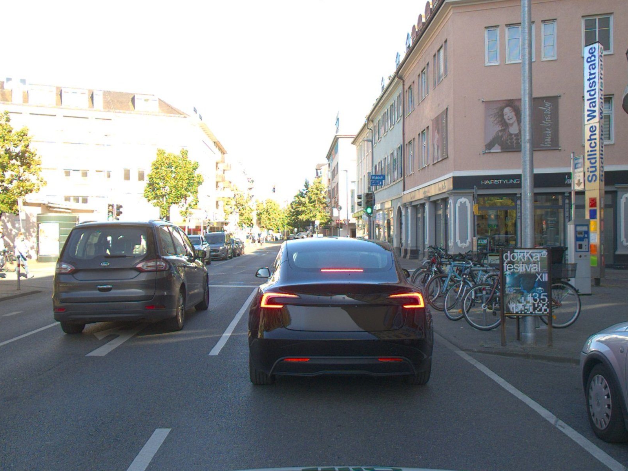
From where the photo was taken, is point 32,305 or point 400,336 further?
point 32,305

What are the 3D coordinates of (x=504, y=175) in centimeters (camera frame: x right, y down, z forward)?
(801, -241, 2658)

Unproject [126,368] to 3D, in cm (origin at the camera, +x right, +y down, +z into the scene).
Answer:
(-215, 145, 731)

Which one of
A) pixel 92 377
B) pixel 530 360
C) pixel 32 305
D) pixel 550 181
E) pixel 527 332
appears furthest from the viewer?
pixel 550 181

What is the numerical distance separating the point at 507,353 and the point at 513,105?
806 inches

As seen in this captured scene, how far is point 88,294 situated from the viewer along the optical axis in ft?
29.5

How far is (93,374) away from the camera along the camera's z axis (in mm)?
7023

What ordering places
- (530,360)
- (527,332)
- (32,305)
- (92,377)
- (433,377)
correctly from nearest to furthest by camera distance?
(433,377) → (92,377) → (530,360) → (527,332) → (32,305)

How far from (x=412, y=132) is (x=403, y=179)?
3769 mm

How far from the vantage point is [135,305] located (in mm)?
8975

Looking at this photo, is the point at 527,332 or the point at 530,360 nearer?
the point at 530,360

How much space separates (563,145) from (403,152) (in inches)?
597

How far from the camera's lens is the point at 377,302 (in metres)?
5.69

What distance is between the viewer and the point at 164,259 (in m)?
9.30

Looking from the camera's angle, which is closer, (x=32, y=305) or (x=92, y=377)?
(x=92, y=377)

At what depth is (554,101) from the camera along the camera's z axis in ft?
85.4

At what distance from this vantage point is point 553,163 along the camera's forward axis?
2606 centimetres

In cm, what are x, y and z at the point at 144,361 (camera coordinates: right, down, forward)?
(-207, 146, 775)

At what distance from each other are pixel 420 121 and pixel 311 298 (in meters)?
30.1

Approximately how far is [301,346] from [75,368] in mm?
3209

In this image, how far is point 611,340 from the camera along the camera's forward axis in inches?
191

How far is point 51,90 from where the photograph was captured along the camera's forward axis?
7864cm

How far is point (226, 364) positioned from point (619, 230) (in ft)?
73.1
